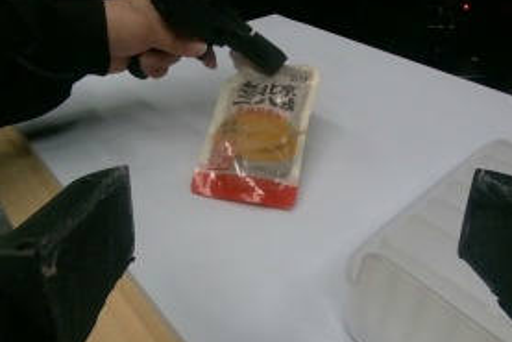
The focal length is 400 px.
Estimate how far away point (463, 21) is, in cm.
184.4
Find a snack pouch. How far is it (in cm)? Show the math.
Location: (246, 172)
Opposite edges: (212, 122), (304, 140)
Apparent span = sqrt((304 - 212)^2 + (140 - 122)^2) = 94 px
Real span: about 8.9 cm
Depth = focal length * real span / apparent span = 400 * 8.9 / 94 = 37.9 cm
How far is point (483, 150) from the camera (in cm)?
30.8
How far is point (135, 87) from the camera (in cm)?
51.5
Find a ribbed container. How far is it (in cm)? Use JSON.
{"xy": [427, 320], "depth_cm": 17.8}
